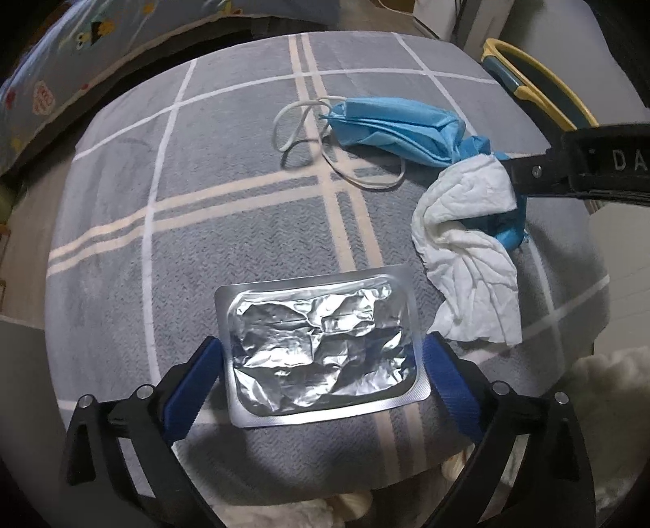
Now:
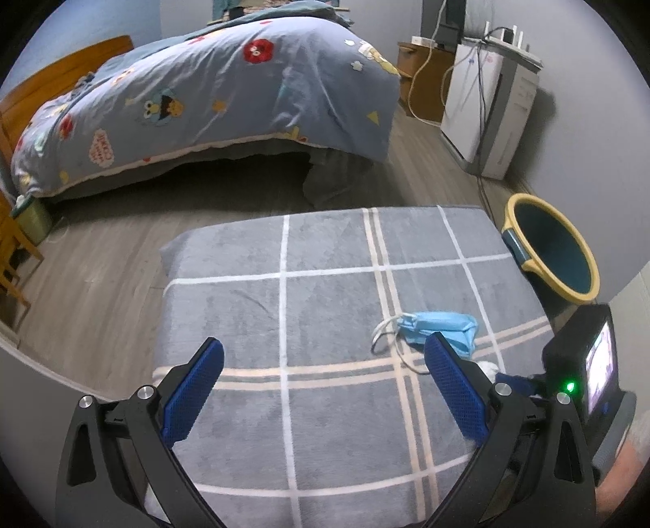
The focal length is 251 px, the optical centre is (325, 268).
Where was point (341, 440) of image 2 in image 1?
[221, 313]
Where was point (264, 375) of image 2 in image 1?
[130, 222]
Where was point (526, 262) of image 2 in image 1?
[521, 89]
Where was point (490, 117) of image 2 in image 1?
[465, 1]
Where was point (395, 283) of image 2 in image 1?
[325, 85]
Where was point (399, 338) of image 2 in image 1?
[329, 144]
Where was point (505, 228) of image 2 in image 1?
[485, 55]
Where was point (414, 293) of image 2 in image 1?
[355, 94]
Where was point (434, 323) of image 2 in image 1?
[381, 108]
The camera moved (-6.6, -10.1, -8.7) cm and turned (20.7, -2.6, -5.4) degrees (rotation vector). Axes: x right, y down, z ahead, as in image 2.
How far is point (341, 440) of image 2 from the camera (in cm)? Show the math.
In image 1: (221, 313)
Lens distortion: too large to triangulate
Estimated depth ~ 19.3 cm
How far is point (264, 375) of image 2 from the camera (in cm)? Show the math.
In image 1: (130, 222)
Lens distortion: too large to triangulate
Estimated depth ~ 23.0 cm
